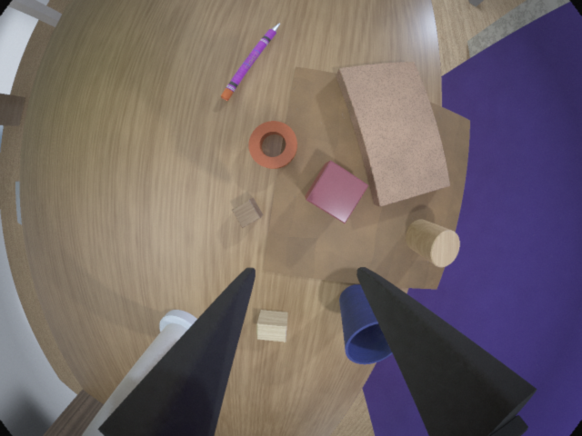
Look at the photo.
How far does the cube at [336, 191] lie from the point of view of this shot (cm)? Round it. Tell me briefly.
That's 23 cm.

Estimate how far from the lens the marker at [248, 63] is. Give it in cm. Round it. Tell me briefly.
Close to 24 cm.

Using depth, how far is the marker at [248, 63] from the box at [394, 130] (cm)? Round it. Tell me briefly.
Somewhere around 21 cm.

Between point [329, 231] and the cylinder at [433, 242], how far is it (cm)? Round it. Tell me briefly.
About 14 cm apart.

